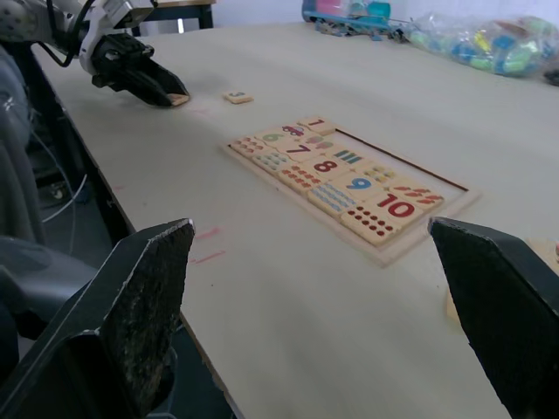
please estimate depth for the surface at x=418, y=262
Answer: Around 22.9 centimeters
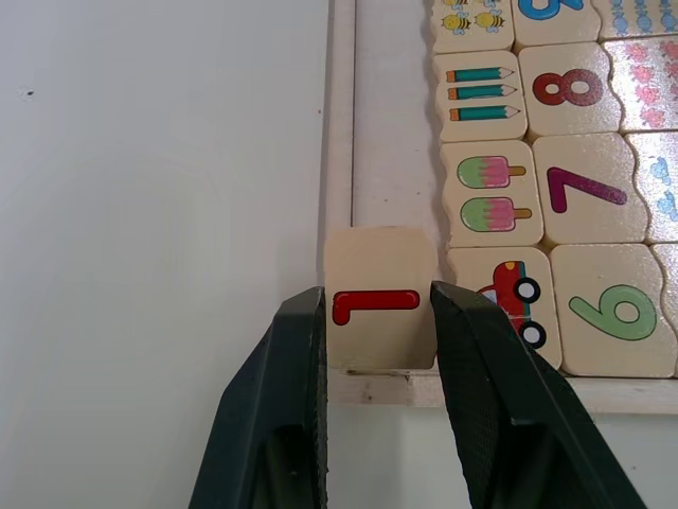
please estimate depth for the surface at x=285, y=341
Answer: Around 7.2 centimeters
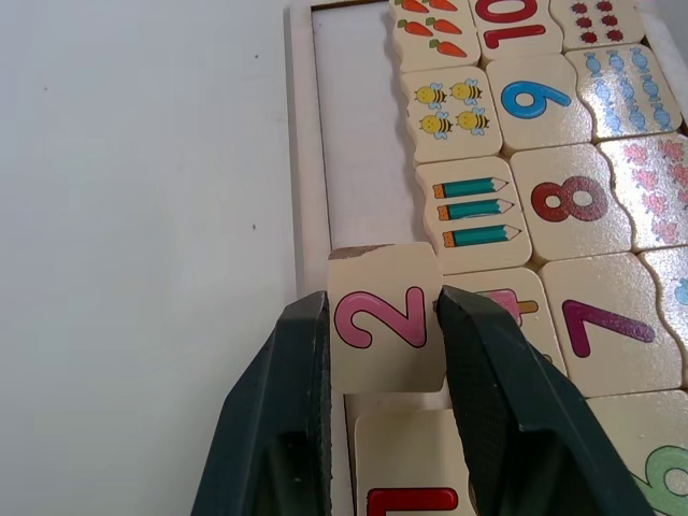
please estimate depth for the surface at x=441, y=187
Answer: Around 13.8 centimeters
